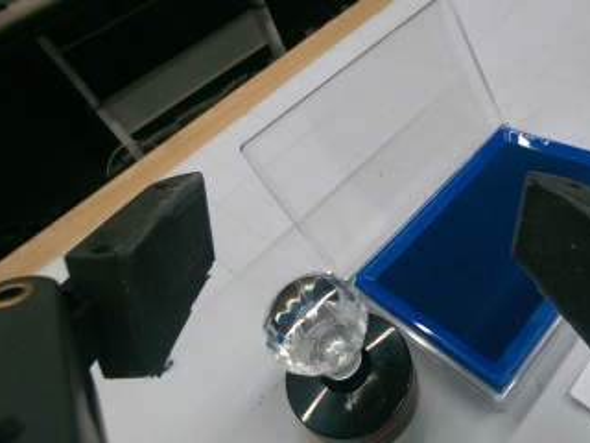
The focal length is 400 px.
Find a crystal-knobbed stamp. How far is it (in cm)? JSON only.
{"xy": [329, 357], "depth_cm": 12.3}
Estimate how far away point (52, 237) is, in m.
0.362
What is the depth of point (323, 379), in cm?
15.5
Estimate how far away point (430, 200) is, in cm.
21.6
